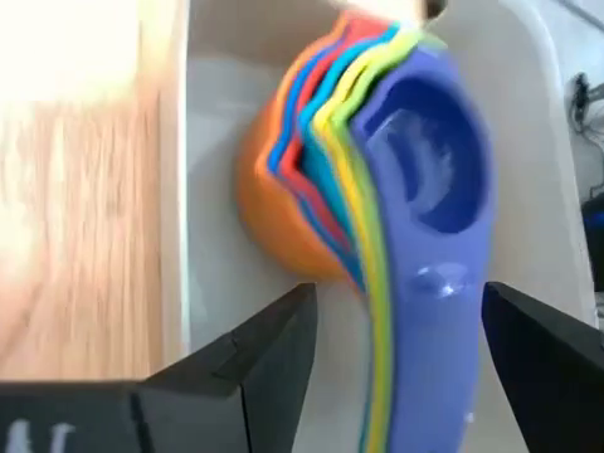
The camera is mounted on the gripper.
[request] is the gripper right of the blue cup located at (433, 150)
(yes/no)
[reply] No.
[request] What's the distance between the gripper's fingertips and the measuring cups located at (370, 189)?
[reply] 31 mm.
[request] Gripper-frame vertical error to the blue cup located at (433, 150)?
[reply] 36 mm up.
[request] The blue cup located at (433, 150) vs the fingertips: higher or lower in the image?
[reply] Higher.
